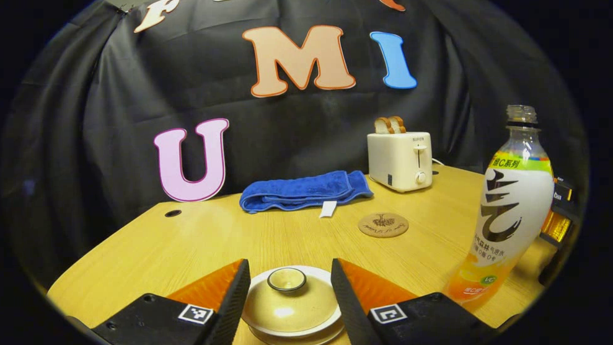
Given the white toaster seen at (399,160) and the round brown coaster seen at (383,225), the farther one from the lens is the white toaster.
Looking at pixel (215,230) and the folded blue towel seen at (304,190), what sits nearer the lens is pixel (215,230).
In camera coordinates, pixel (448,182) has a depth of 0.49 m.
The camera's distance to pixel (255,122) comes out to 0.56 m.
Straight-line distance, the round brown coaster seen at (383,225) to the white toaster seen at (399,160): 0.19 m.
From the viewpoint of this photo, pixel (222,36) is 0.45 m away.
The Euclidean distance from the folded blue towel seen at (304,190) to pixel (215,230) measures 0.24 m.
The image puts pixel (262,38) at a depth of 0.47 m.
